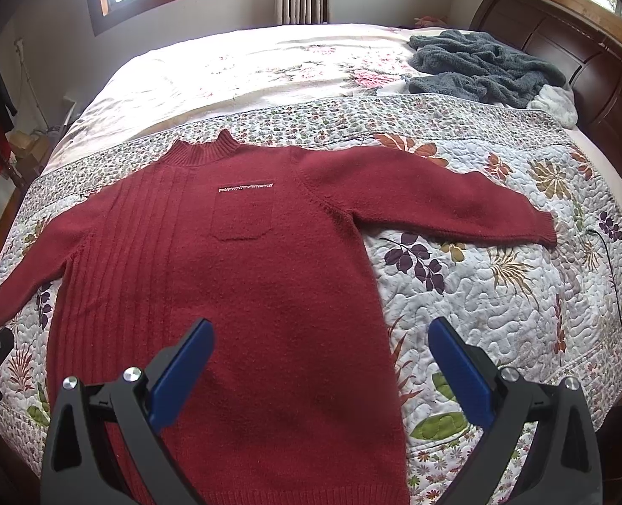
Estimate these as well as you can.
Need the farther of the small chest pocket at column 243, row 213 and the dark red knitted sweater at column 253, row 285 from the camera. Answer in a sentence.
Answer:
Seen from the camera, of the small chest pocket at column 243, row 213 and the dark red knitted sweater at column 253, row 285 the further one is the small chest pocket.
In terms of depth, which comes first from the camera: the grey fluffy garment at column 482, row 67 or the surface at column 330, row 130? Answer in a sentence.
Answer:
For the grey fluffy garment at column 482, row 67 versus the surface at column 330, row 130, closer to the camera is the surface at column 330, row 130.
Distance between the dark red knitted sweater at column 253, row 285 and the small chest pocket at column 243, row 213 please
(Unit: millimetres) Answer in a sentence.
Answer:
A string stretched from the dark red knitted sweater at column 253, row 285 to the small chest pocket at column 243, row 213 would measure 109 millimetres.
